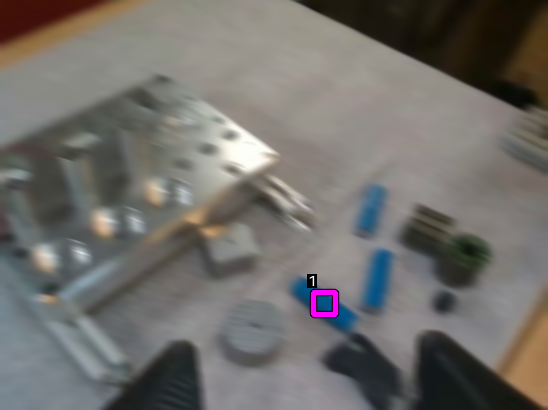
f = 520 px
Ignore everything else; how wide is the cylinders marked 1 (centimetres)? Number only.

2.1

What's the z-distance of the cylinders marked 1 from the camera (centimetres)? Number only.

45.3

